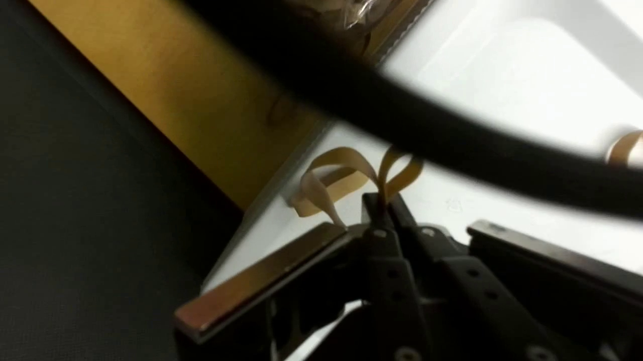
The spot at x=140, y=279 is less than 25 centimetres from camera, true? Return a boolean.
false
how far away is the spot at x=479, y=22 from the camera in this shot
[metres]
~0.226 metres
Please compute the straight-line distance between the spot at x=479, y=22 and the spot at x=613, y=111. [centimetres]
~10.5 centimetres
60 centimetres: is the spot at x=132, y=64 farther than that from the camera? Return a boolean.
false
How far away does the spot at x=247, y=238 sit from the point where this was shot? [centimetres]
~28.7 centimetres
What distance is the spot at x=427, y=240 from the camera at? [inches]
~4.9 inches
